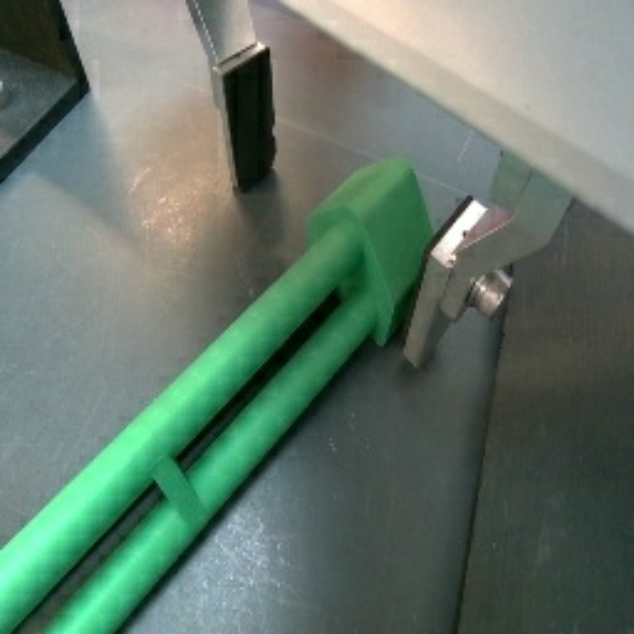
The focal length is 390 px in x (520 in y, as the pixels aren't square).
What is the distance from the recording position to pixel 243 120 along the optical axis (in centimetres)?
15.9

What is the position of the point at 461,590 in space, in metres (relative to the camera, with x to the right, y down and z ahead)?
(0.042, 0.057, 0.106)

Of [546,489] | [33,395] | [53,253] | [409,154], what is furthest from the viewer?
[409,154]

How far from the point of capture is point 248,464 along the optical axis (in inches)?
4.24

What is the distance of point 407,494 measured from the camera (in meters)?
0.117

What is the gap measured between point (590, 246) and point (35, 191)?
21.3cm

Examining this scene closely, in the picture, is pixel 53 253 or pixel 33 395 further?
pixel 53 253

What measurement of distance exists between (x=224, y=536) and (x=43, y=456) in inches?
2.34

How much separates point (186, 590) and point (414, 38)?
0.112 meters

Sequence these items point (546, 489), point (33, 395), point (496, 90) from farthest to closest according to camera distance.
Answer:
point (33, 395) → point (546, 489) → point (496, 90)

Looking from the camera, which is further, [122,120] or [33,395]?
[122,120]

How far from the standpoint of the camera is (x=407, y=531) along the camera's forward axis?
0.113m

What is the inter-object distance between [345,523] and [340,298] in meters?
0.056

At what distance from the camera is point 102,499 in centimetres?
8.7

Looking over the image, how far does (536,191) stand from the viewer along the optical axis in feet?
0.275

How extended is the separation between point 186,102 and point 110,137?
0.127ft

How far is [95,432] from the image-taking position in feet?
0.398

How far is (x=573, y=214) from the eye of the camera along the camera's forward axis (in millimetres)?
137

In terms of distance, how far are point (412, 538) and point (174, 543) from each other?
2.61 inches

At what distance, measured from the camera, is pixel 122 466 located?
89mm

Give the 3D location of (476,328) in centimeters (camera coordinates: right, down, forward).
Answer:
(6.2, 0.3, 14.3)

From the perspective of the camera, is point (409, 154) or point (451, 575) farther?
point (409, 154)

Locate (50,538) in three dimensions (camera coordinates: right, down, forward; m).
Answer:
(-0.057, 0.036, 0.083)
